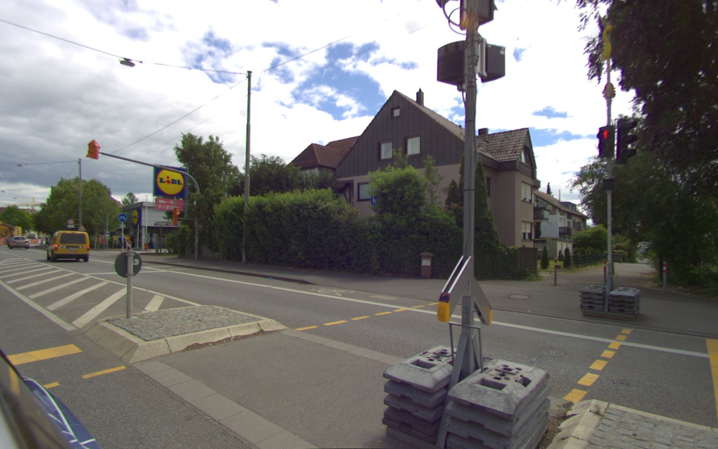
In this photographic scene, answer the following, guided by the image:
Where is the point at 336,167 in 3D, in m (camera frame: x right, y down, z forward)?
(-1.39, -4.27, 29.68)

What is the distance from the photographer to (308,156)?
105 ft

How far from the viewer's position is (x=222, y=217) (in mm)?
20601

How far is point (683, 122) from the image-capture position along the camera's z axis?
10.3 metres

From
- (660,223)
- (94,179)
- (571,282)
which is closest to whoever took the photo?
(660,223)

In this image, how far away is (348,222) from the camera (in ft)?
48.3

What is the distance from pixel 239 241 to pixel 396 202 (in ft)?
32.7

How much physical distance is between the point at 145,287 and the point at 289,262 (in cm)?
778

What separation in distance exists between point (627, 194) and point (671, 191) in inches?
53.9

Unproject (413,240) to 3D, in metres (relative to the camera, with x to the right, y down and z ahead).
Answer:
(2.21, 0.61, 13.81)

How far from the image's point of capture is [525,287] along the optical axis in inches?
426

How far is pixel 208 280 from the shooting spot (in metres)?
12.9

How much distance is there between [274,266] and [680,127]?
15.7 m

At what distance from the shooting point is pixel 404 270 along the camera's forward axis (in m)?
13.9

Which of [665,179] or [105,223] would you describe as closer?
[665,179]

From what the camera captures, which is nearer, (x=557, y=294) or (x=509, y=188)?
(x=557, y=294)

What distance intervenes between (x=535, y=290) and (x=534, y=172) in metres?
20.9

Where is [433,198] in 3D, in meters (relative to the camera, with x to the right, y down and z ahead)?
(3.28, -0.98, 15.27)

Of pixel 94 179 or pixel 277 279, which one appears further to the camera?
pixel 94 179

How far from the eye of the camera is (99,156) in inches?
774

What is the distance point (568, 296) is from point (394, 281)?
5.01 m

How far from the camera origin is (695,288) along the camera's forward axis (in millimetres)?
11885

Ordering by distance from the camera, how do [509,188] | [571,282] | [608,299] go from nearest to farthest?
[608,299], [571,282], [509,188]
